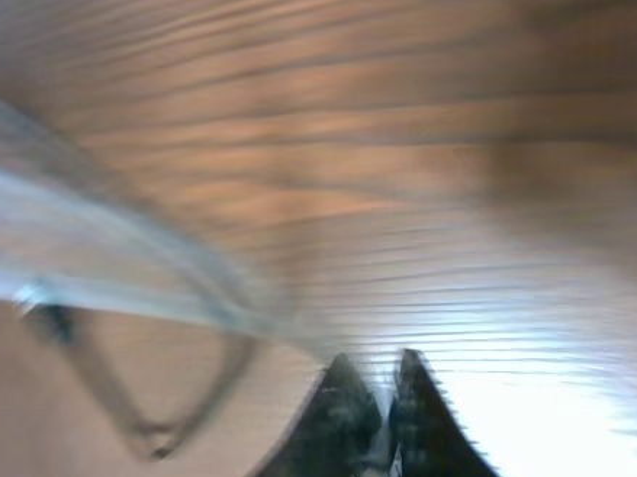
Give me the range from the camera to pixel (521, 13). Roughly is fine.
Somewhere near 6 in.
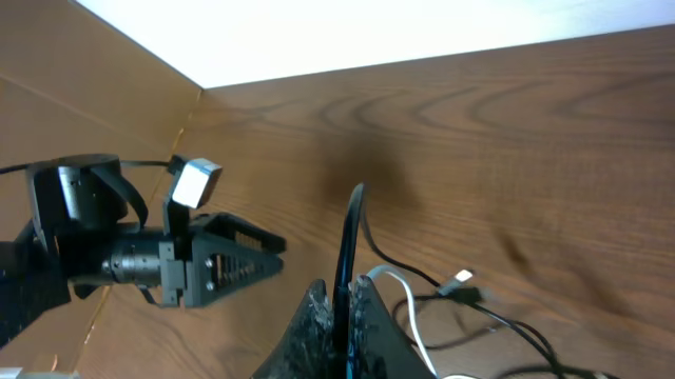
Give me the range from the camera to pixel (24, 141). Roughly is fine.
Somewhere near 29 in.
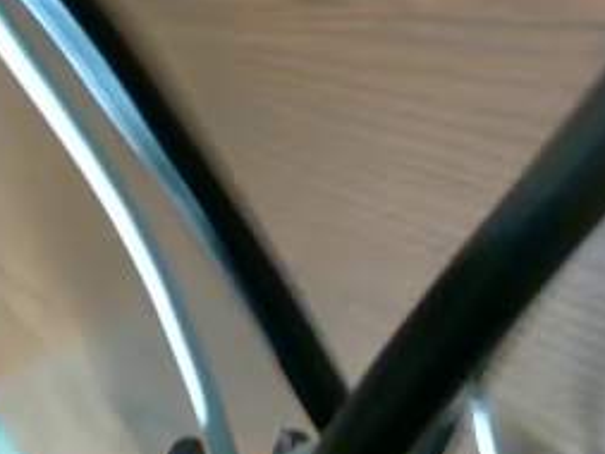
Give me the range from the camera to pixel (481, 419). Roughly is fine.
Somewhere near 7 in.
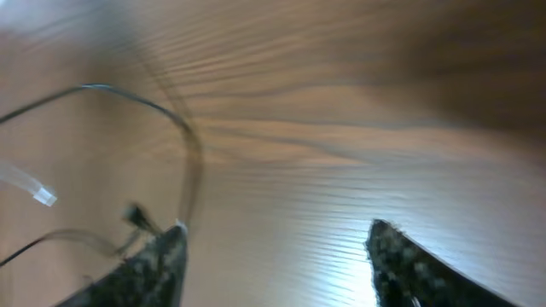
Give me the range from the camera to pixel (319, 229). Roughly is fine.
Somewhere near 7 in.
